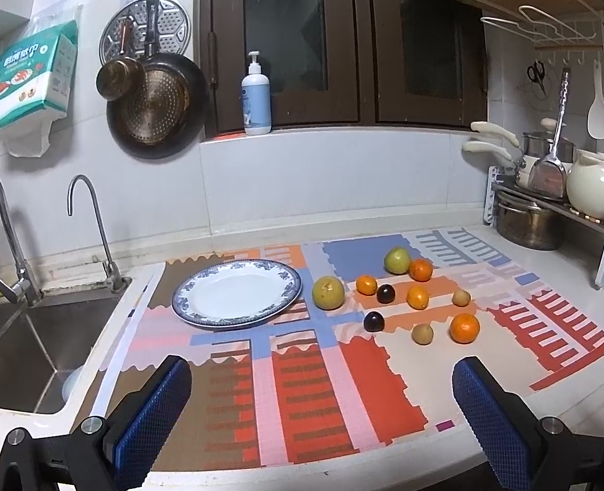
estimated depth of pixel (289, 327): 0.423 meters
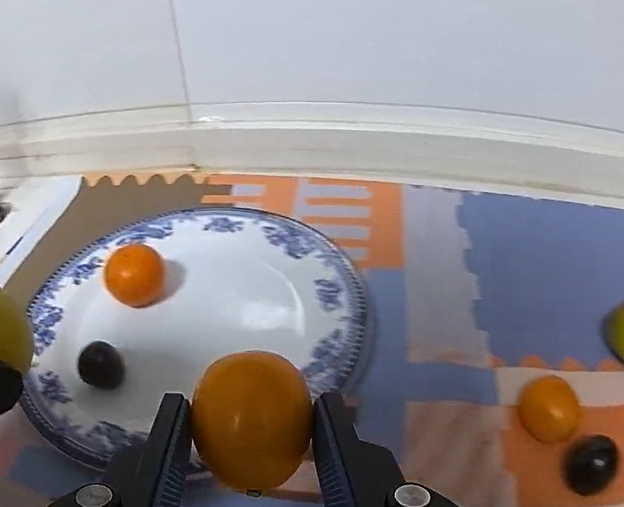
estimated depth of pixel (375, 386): 0.243 meters
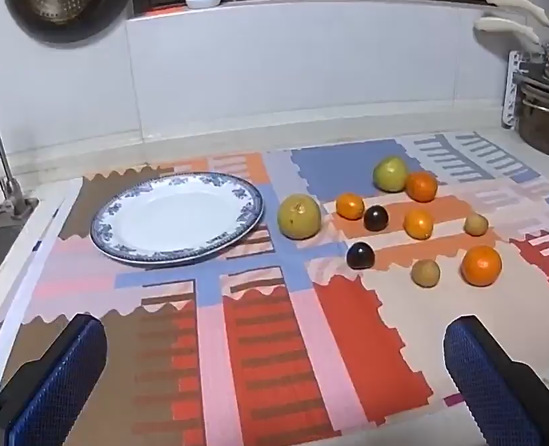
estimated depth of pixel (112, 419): 0.260 meters
